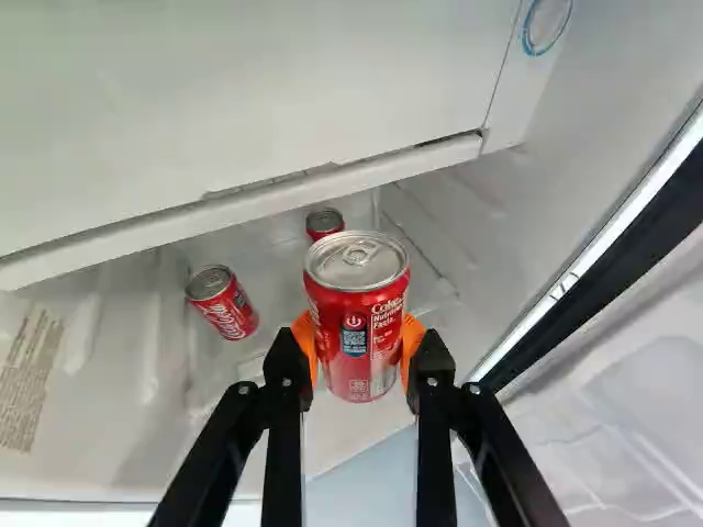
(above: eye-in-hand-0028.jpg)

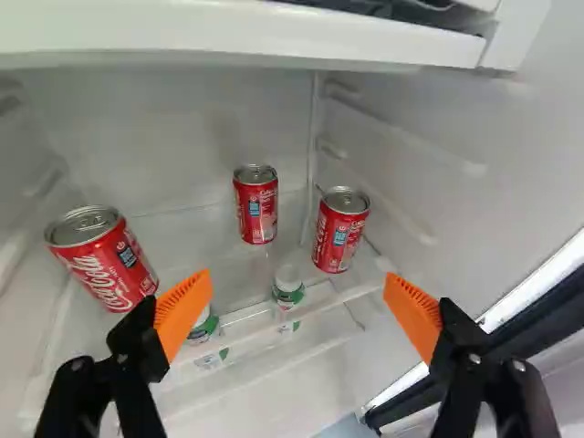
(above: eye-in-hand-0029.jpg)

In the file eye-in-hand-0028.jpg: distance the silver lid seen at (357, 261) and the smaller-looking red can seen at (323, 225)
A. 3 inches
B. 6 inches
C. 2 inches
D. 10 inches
D. 10 inches
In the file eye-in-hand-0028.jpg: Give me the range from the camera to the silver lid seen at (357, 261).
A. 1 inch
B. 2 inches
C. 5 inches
C. 5 inches
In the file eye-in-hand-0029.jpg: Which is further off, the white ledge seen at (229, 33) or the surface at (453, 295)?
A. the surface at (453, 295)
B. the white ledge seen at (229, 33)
A. the surface at (453, 295)
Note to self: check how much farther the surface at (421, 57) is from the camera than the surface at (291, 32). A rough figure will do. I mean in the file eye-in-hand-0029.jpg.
1 inch.
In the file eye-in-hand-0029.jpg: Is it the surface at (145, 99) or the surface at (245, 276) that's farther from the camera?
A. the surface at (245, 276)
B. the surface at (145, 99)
A. the surface at (245, 276)
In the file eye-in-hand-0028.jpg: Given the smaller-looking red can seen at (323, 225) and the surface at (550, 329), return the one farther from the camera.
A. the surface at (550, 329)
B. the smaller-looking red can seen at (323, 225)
B. the smaller-looking red can seen at (323, 225)
